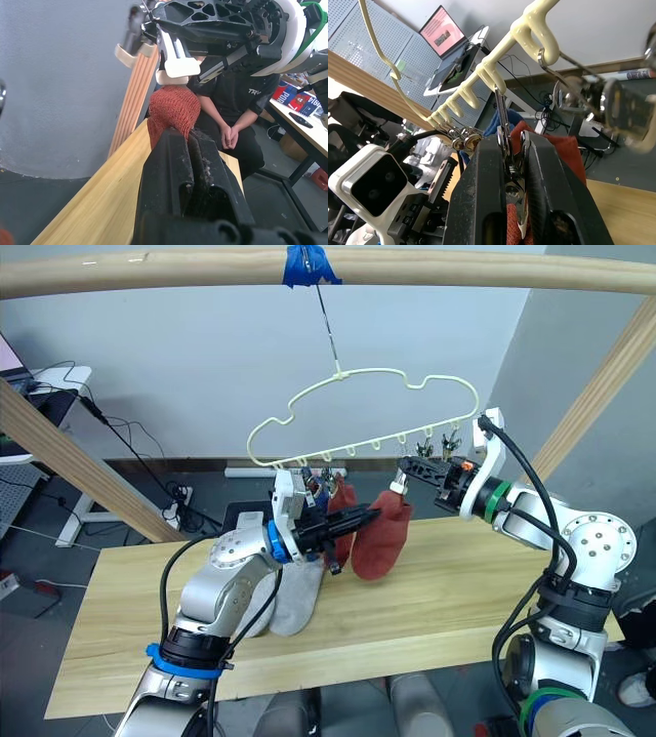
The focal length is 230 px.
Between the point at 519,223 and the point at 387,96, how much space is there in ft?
1.601

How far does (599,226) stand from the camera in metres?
0.060

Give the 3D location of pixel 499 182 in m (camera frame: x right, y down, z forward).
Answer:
(0.002, 0.017, 0.067)

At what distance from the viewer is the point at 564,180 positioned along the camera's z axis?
0.068 metres

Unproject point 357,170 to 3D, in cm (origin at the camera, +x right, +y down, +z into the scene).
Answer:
(-10.7, 3.8, 18.5)

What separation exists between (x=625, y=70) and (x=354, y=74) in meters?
1.165

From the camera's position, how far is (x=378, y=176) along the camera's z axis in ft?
0.627

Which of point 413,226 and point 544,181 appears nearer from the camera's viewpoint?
point 544,181

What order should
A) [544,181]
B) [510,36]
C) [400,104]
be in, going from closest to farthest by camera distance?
[544,181]
[510,36]
[400,104]

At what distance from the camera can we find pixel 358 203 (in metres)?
0.187

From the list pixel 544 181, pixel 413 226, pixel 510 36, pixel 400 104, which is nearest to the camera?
pixel 544 181

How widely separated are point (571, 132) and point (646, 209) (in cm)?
90.5

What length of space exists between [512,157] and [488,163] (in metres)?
0.023

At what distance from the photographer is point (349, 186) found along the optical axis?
18.0 cm

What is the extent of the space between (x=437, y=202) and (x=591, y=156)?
1007 millimetres

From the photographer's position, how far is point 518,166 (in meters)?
0.094

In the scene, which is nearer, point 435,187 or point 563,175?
point 563,175

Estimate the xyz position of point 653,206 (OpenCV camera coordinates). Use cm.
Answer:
(20.0, 10.5, 29.1)

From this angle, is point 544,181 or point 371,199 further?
point 371,199

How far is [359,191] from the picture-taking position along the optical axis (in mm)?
185

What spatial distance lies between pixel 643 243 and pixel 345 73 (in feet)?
1.848

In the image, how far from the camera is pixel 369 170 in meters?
0.186

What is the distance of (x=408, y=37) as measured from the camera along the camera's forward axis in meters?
1.629
